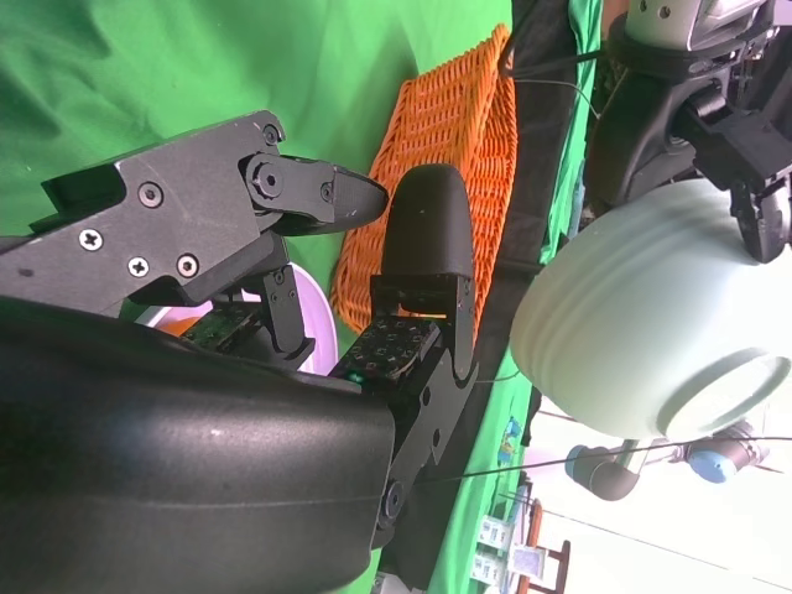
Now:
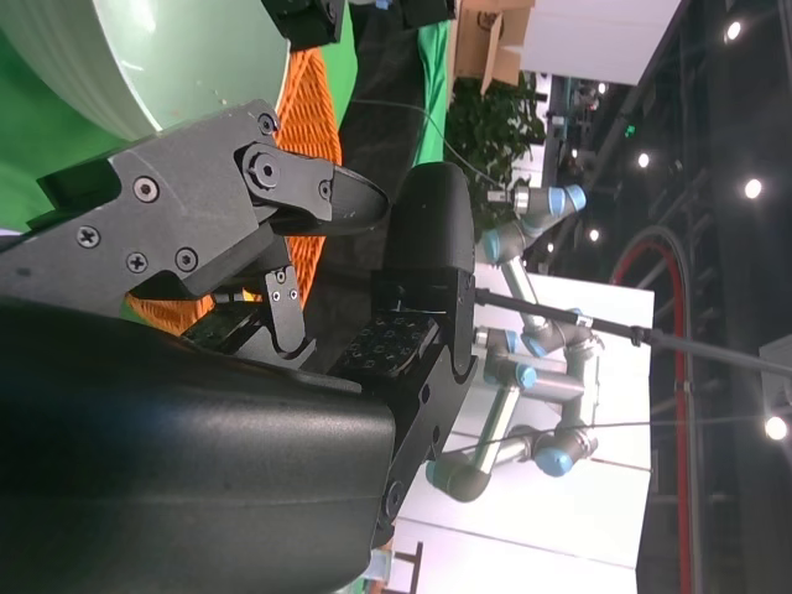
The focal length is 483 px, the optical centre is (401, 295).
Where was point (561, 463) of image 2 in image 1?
[722, 468]
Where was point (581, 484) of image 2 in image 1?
[744, 491]
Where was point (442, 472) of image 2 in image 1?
[584, 470]
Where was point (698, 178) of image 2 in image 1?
out of view
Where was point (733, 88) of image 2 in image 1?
out of view
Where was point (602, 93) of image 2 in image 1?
[769, 38]
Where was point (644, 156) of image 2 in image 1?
out of view
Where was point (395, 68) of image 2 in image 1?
[543, 43]
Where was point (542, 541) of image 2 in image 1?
[694, 550]
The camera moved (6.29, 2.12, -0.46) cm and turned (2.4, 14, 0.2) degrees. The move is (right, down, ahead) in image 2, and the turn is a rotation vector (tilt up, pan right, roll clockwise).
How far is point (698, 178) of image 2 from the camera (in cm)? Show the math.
Same point in image 1: out of view, so can't triangulate
Estimated depth: about 436.4 cm
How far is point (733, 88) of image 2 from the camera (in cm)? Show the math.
Same point in image 1: out of view, so can't triangulate
Estimated depth: about 392.5 cm
